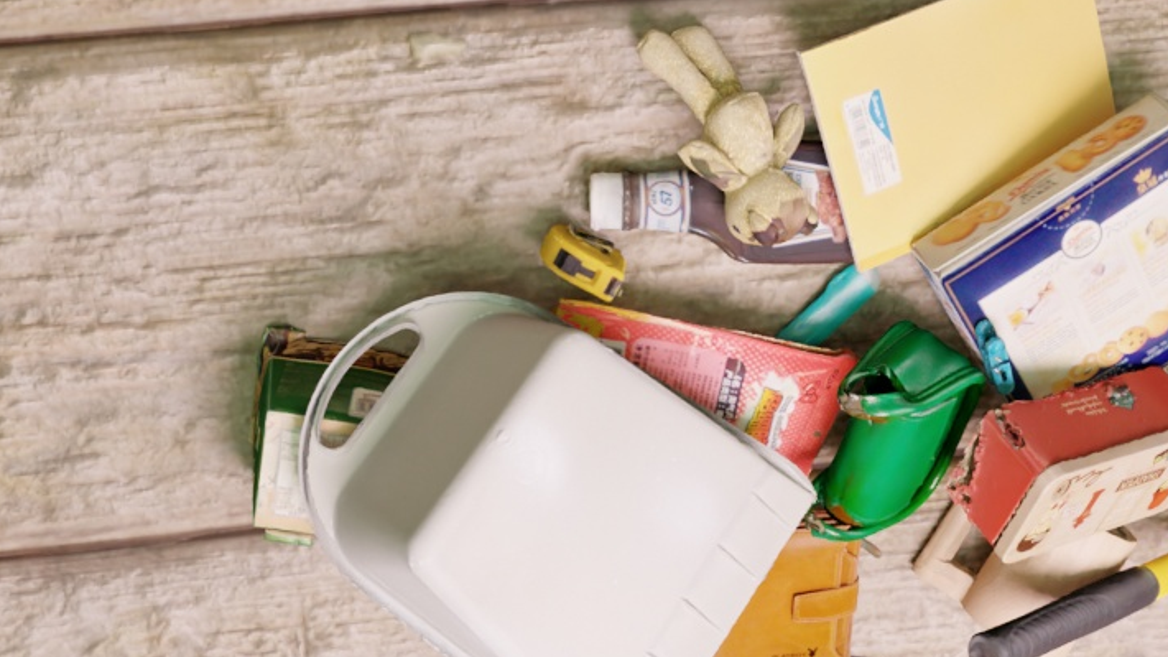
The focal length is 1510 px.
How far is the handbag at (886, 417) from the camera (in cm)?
98.1
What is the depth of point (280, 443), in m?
0.910
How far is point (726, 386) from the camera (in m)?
0.961
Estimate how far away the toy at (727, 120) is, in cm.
92.0
